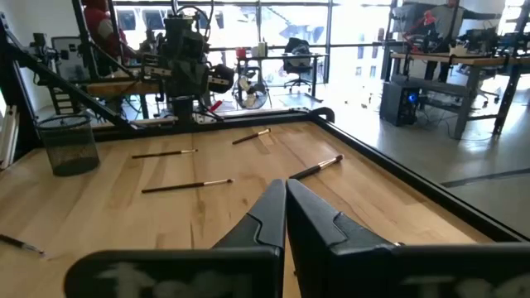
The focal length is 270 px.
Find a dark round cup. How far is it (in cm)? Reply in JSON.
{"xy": [70, 144], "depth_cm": 49.2}
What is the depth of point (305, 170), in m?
0.515
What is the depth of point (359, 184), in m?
0.462
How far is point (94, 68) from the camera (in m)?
1.642
